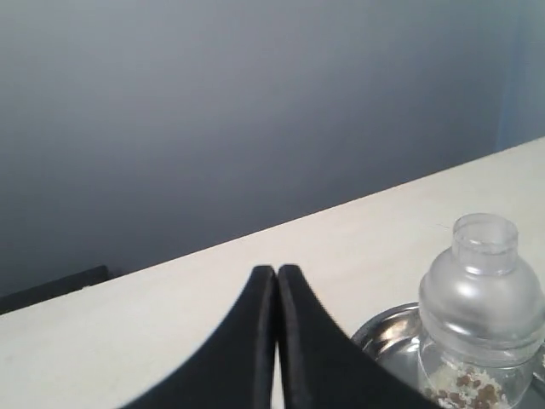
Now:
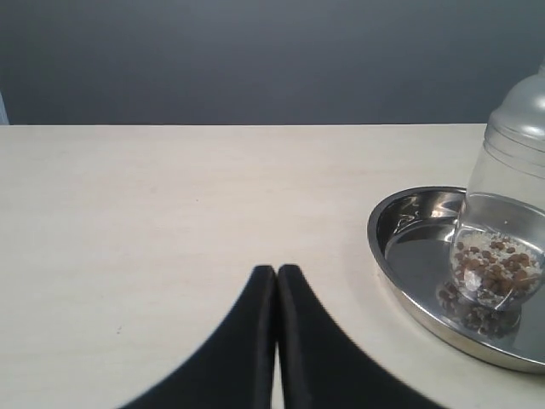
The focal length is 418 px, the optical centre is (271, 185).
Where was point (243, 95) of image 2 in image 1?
[185, 192]
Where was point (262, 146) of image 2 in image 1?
[214, 278]
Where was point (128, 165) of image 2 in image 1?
[78, 356]
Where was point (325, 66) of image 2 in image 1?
[258, 143]
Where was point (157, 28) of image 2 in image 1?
[80, 158]
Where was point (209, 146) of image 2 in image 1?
[160, 295]
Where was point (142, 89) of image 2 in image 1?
[80, 217]
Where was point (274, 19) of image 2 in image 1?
[196, 116]
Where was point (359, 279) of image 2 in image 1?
out of view
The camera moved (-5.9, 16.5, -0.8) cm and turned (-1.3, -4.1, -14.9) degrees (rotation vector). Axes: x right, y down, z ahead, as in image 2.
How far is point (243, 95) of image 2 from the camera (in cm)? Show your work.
Match in image 1: (185, 192)
Lens distortion: small
Without the rotation = (185, 192) rotated by (1.3, 4.1, 14.9) degrees = (218, 164)
Parallax in y = 164 - 95 = 69 px
Pixels from centre = 164 - 185 = -21 px
Depth = (focal length * move down - pixels from centre * move ahead) / parallax = (418 * 16.5 - (-21) * (-0.8)) / 69 = (6897 - 16.8) / 69 = 6880.2 / 69 = 99.7 cm
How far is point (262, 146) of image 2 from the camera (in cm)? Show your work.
Match in image 1: (214, 278)
Lens distortion: small
Without the rotation = (214, 278) rotated by (1.3, 4.1, 14.9) degrees = (224, 254)
Parallax in y = 254 - 146 = 108 px
Pixels from centre = 254 - 185 = 69 px
Depth = (focal length * move down - pixels from centre * move ahead) / parallax = (418 * 16.5 - 69 * (-0.8)) / 108 = (6897 - (-55.2)) / 108 = 6952.2 / 108 = 64.4 cm
